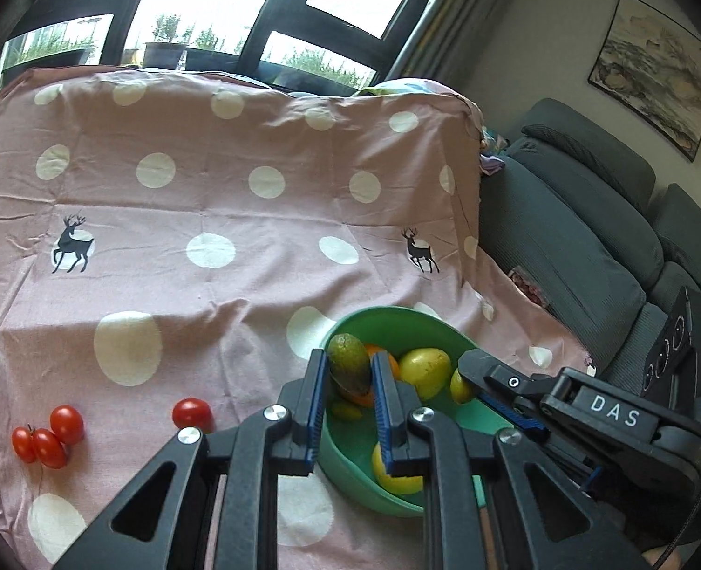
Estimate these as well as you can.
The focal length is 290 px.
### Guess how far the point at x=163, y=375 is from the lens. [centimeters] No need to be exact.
Estimated at 19 cm.

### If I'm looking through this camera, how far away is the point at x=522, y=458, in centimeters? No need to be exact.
That's 5 cm.

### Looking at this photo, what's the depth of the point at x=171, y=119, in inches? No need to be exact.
It's about 14 in away.

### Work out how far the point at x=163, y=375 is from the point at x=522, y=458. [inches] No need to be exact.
approx 10 in

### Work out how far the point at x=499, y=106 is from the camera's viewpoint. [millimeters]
Depth: 950 mm.

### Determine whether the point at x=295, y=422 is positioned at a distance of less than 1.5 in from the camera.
No

